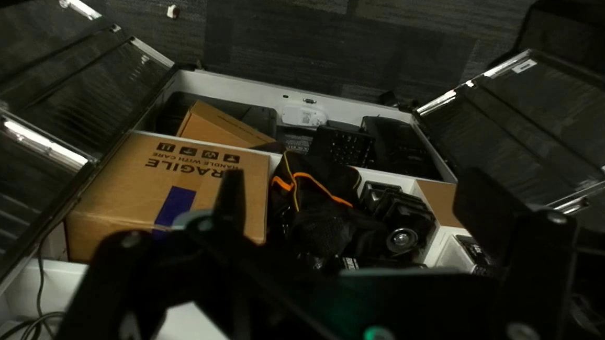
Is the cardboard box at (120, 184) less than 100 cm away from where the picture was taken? yes
